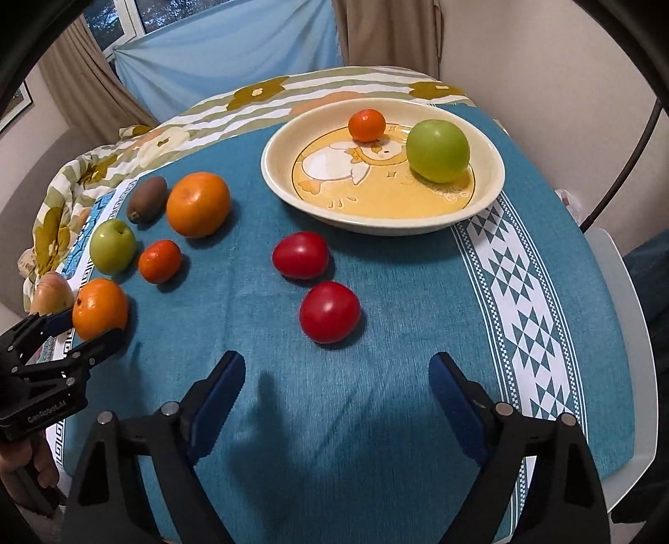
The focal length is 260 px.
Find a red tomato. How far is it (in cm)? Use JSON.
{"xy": [330, 312], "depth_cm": 12.7}
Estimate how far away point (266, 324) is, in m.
0.153
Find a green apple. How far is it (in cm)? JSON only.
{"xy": [437, 148], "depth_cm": 15.8}
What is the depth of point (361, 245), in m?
0.172
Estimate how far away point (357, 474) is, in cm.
10.6
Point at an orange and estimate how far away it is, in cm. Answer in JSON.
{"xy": [198, 203], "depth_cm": 16.6}
